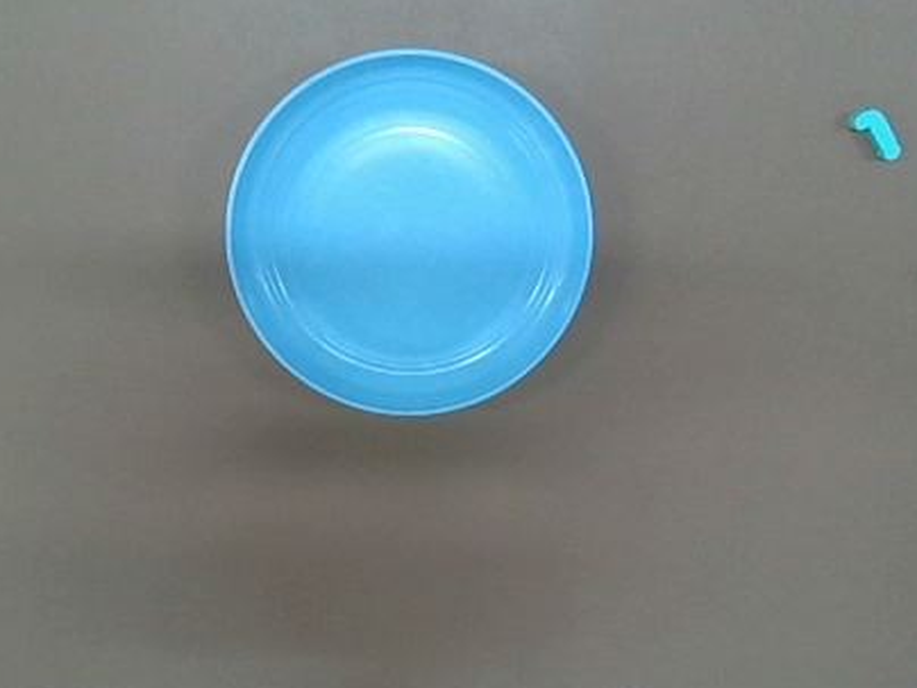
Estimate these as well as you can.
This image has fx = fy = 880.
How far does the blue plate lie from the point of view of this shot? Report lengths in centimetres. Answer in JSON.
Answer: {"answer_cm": 48.7}
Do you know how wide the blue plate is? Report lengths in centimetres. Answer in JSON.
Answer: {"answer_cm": 19.6}
